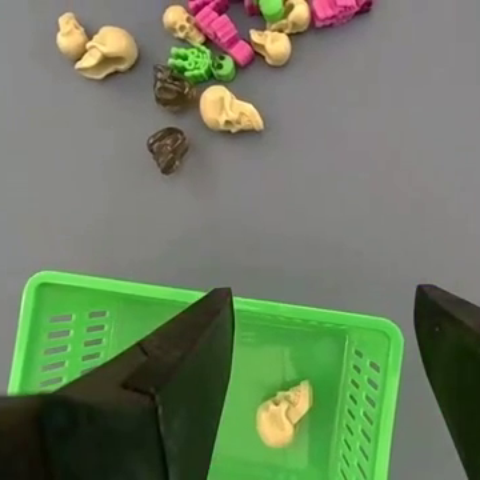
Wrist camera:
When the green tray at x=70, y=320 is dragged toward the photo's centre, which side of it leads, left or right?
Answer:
right
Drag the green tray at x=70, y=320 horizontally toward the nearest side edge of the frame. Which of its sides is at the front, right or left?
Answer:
left
